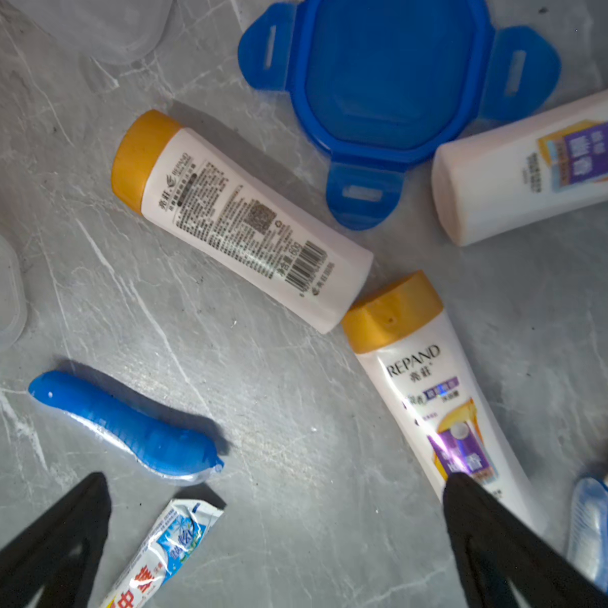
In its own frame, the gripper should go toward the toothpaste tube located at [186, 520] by 49 mm left and 97 mm down.
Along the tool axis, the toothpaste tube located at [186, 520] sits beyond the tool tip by 52 mm.
